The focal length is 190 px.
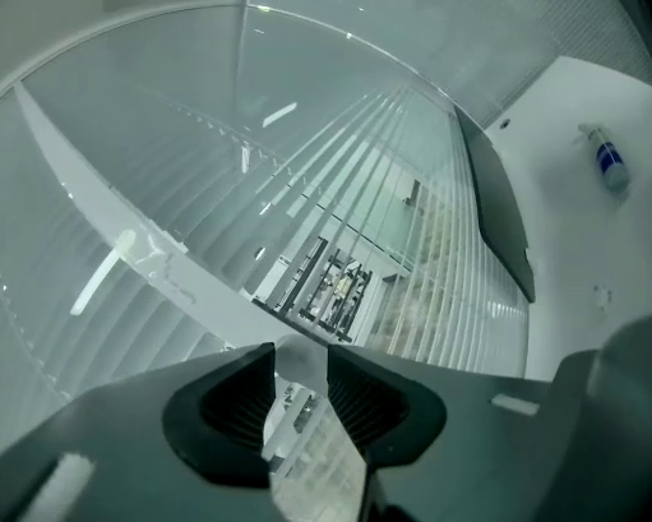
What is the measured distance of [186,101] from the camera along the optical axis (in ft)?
0.650

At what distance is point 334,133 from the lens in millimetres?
279

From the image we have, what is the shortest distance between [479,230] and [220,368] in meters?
0.387

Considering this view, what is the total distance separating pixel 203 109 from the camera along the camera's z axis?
20.4 centimetres

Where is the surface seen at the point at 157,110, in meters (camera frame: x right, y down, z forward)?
(-0.246, -0.227, 0.175)

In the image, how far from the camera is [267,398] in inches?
3.25

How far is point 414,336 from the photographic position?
0.646 ft

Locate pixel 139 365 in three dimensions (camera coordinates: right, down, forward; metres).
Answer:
(-0.134, 0.081, 0.095)

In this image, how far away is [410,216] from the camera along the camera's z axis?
0.263m

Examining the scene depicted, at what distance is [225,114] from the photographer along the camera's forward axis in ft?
0.703

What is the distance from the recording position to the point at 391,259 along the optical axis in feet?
0.727

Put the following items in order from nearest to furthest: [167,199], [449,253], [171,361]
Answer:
[171,361]
[167,199]
[449,253]

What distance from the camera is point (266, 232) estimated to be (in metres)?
0.180

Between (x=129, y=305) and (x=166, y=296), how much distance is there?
4.0 cm

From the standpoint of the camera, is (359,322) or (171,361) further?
(359,322)

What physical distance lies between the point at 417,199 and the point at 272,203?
0.224 meters

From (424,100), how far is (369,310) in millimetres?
847

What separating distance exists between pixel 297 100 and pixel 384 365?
398mm

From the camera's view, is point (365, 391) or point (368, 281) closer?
point (365, 391)

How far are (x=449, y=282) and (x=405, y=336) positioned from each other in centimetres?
11.0

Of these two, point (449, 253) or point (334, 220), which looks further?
point (449, 253)

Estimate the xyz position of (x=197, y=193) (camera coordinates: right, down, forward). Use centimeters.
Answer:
(-13.2, -7.0, 16.6)

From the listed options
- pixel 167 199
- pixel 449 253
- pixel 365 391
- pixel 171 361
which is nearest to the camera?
pixel 365 391
